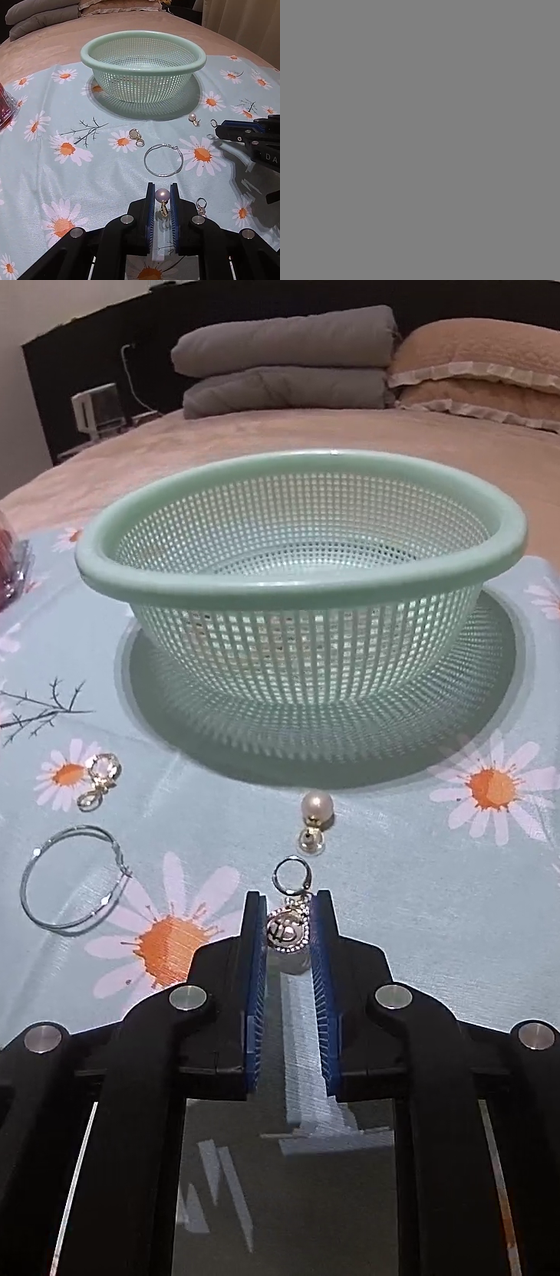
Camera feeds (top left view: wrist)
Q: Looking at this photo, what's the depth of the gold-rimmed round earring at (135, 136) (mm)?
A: 218 millimeters.
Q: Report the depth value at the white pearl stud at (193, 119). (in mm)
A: 243 millimeters.
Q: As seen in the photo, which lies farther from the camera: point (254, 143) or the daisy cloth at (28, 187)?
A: The daisy cloth at (28, 187).
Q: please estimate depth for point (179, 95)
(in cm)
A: 28.1 centimeters.
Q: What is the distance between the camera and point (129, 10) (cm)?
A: 105.2 centimeters.
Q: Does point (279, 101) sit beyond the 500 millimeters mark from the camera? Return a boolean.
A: False
